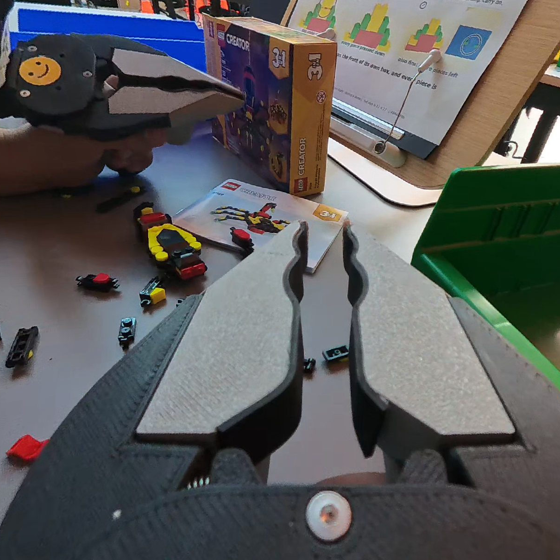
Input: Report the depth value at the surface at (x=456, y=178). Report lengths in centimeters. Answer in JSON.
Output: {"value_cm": 20.7}
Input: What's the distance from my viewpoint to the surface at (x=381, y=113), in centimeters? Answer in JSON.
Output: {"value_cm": 33.1}
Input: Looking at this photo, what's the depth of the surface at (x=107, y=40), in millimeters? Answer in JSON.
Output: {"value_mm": 302}
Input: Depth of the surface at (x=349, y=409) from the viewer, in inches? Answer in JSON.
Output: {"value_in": 7.9}
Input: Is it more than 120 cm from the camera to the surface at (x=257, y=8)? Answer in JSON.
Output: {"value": true}
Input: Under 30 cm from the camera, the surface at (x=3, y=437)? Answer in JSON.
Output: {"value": true}
